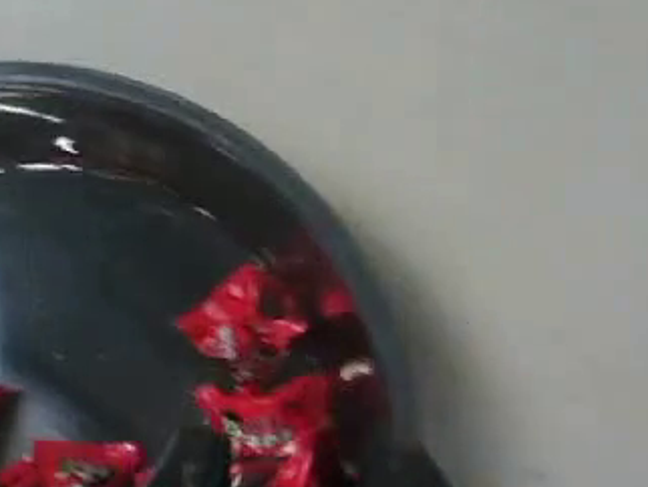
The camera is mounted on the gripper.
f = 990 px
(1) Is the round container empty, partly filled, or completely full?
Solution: Partly filled
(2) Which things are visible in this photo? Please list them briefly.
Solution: Dark round bowl, red wrapped packets, pale surface, dark gripper tips
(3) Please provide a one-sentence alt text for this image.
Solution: Shiny red wrapped packets lie in a dark, round bowl on a pale surface.
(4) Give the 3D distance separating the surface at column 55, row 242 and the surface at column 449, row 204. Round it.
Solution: 12 centimetres.
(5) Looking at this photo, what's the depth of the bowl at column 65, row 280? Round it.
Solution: 31 centimetres.
